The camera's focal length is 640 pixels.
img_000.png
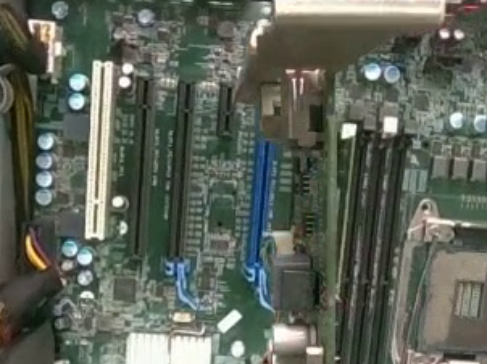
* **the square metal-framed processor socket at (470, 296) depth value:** 335 mm
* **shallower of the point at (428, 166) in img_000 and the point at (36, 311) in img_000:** The point at (36, 311) in img_000
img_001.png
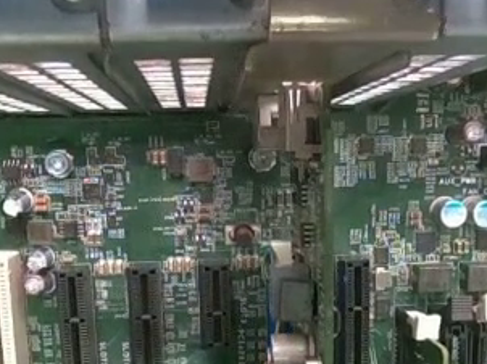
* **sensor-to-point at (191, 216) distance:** 187 mm
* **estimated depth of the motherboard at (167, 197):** 187 mm
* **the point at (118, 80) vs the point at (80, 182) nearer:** The point at (118, 80)
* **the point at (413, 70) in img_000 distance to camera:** 332 mm
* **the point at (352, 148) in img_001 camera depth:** 190 mm
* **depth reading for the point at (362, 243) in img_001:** 191 mm
